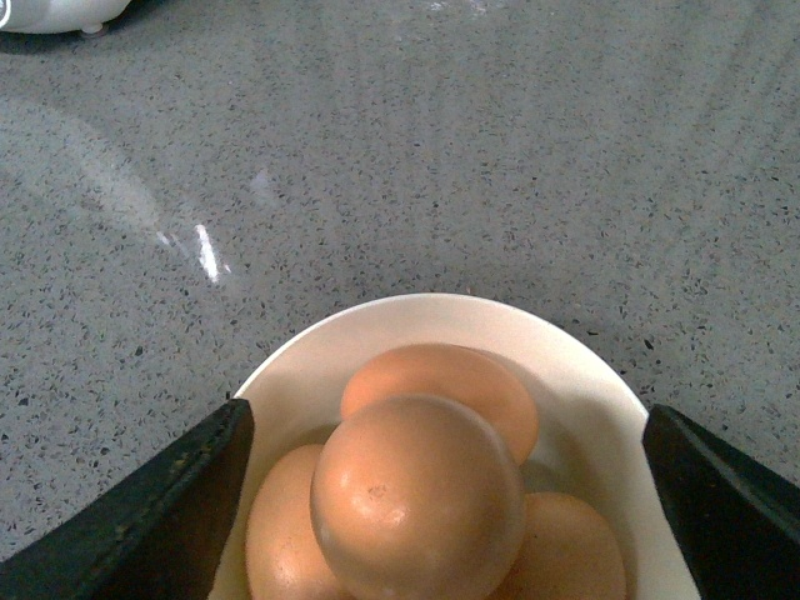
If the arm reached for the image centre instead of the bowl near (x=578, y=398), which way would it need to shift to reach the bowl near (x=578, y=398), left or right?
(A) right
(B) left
(A) right
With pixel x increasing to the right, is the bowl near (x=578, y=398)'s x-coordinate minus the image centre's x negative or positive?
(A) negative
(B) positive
(B) positive
